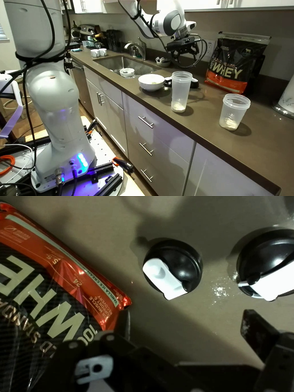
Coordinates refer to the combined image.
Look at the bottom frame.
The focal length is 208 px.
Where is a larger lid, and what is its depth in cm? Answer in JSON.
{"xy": [270, 250], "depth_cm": 25.8}
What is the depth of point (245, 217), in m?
0.262
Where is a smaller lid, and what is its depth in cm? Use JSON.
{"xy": [183, 255], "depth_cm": 30.1}
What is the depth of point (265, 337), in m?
0.129
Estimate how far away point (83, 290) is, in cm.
34.3
